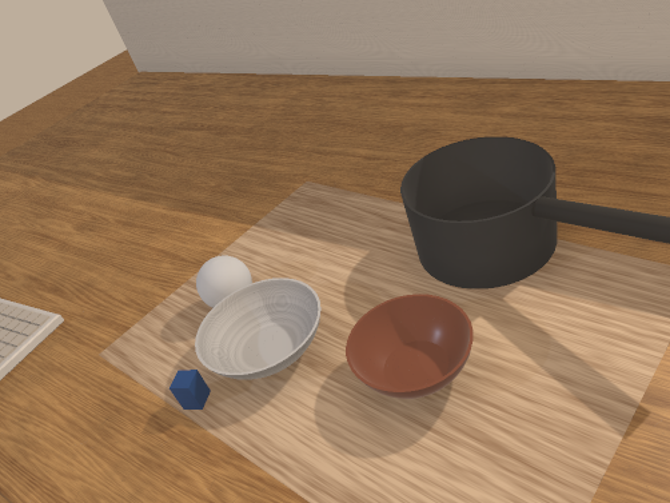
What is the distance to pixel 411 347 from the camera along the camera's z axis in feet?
1.992

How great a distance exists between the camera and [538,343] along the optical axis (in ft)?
1.871

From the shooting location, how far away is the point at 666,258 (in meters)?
0.609

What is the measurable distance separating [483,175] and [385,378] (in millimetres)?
306

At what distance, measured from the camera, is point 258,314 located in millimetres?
704

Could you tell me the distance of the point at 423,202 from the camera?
2.412 feet

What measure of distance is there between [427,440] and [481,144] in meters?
0.369

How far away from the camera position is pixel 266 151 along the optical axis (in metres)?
1.068

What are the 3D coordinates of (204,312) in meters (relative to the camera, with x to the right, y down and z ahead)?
(-0.163, 0.078, 0.755)

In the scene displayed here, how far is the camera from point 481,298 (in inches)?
25.17

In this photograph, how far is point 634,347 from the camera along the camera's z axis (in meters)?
0.536

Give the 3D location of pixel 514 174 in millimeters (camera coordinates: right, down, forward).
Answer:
(221, -95, 721)

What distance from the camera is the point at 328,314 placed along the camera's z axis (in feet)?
2.258

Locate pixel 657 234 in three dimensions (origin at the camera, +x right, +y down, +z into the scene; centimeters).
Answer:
(27.0, -1.4, 48.5)

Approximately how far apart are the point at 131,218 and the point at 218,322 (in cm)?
40.7
